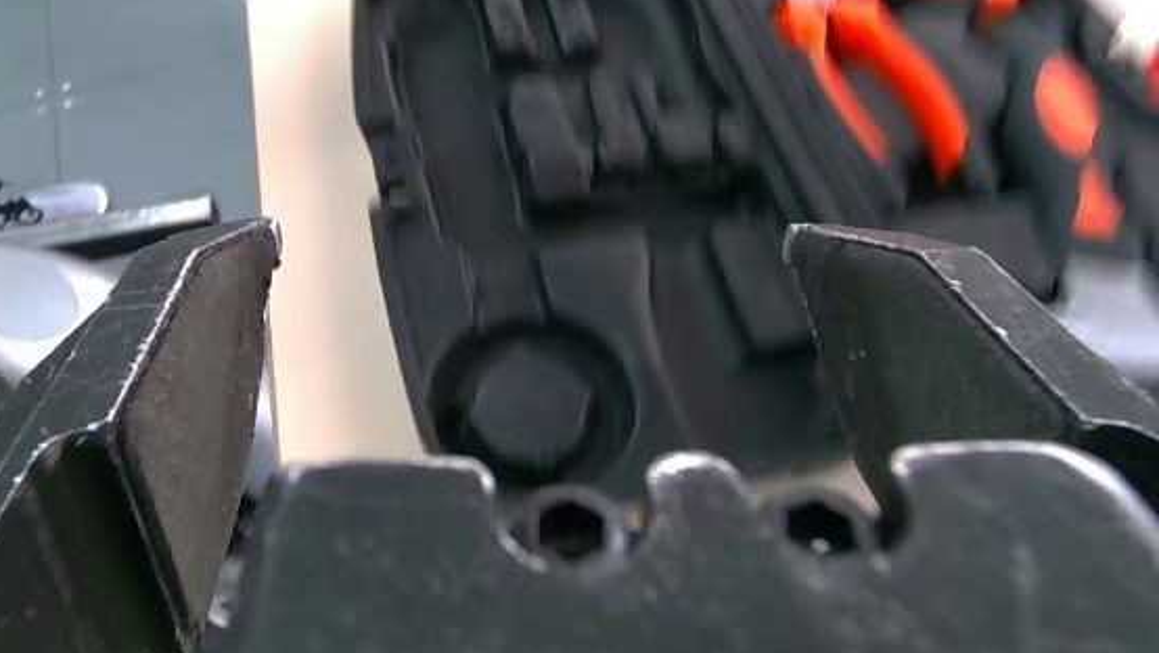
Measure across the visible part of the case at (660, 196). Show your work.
True size ≈ 19.3 cm
Edge pixels: (376, 233), (919, 163)
Size in pixels = √((919 − 376)² + (233 − 163)²) = 547 px
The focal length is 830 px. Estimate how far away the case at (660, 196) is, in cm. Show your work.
Distance = focal length × true size ÷ size in pixels = 830 × 19.3 ÷ 547 = 29.3 cm
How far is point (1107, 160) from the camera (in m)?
0.283
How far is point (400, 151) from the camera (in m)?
0.281
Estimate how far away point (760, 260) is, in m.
0.266
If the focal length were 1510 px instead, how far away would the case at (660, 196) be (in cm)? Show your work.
Distance = focal length × true size ÷ size in pixels = 1510 × 19.3 ÷ 547 = 53.3 cm
